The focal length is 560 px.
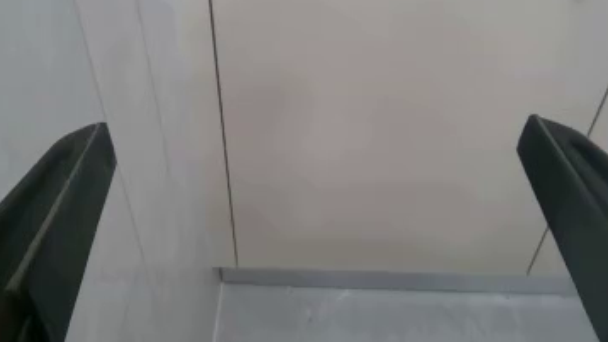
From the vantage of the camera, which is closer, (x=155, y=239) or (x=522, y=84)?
(x=155, y=239)

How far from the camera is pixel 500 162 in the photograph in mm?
642

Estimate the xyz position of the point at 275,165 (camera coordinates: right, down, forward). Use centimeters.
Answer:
(-3.4, -0.7, 64.6)

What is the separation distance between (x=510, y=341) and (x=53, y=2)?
30.28 inches

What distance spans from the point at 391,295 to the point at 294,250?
21.3cm

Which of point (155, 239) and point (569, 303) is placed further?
point (569, 303)

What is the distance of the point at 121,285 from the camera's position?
35.7 cm

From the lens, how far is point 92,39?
0.295 m

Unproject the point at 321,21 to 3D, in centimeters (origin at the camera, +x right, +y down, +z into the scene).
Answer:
(1.6, -14.3, 52.4)

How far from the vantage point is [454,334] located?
2.692 ft

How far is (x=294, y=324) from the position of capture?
2.720ft

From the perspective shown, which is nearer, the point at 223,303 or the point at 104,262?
the point at 104,262

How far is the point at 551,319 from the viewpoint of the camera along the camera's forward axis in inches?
32.87

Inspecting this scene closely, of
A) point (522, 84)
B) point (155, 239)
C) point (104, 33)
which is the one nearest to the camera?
point (104, 33)

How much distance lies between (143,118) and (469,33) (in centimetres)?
32.2

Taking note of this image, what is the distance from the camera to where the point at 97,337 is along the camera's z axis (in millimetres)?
319

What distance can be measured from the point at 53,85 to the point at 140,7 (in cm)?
15.7

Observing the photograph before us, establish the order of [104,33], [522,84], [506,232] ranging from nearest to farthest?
[104,33] → [522,84] → [506,232]

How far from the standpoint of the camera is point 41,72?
23.9 centimetres

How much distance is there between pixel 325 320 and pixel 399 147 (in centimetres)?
33.6

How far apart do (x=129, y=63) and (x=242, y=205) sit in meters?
0.346

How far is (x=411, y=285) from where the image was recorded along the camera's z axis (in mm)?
877

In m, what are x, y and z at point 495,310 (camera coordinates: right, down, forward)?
(0.288, 0.210, 0.849)
